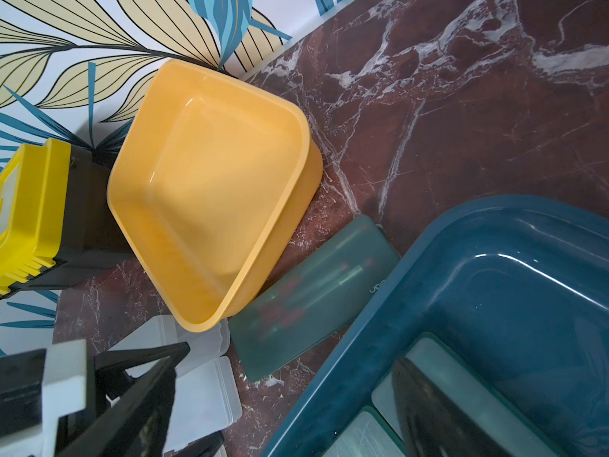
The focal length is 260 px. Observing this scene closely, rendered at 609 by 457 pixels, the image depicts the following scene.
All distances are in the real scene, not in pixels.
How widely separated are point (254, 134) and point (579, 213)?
32.3cm

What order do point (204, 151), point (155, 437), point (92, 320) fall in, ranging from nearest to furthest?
point (155, 437) < point (204, 151) < point (92, 320)

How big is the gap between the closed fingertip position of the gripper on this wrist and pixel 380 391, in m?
0.15

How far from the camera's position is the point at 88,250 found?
36.3 centimetres

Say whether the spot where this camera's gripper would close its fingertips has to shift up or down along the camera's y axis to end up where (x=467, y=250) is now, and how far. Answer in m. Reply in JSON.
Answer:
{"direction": "up", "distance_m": 0.033}

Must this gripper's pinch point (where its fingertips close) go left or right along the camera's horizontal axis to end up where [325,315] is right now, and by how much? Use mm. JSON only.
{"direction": "right", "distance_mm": 27}

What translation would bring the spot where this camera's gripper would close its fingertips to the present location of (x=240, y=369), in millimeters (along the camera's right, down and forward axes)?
(-72, 112, 217)

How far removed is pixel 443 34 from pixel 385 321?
26.6 cm

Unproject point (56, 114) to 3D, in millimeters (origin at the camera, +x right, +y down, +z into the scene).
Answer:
(-456, -196, 428)

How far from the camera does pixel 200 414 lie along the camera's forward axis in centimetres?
30.7

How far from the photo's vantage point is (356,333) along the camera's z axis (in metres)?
0.18

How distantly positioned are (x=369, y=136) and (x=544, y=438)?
252mm

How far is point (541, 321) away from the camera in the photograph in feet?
0.65

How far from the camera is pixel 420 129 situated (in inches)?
10.33

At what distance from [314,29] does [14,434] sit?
0.48 metres

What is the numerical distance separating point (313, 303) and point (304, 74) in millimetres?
274

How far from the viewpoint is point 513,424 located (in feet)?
0.57

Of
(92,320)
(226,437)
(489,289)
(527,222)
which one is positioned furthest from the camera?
(92,320)

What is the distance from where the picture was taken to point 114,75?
38.8 cm

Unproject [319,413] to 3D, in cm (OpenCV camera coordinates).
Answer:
(1.2, 15.1, 22.8)

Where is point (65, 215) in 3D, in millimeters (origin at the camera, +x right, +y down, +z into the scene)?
(-348, -17, 341)

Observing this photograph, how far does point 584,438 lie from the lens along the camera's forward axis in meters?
0.18

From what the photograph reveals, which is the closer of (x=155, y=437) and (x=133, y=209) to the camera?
(x=155, y=437)

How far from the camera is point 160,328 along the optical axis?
33.1 cm

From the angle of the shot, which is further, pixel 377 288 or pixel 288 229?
pixel 288 229

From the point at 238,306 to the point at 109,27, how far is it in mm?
397
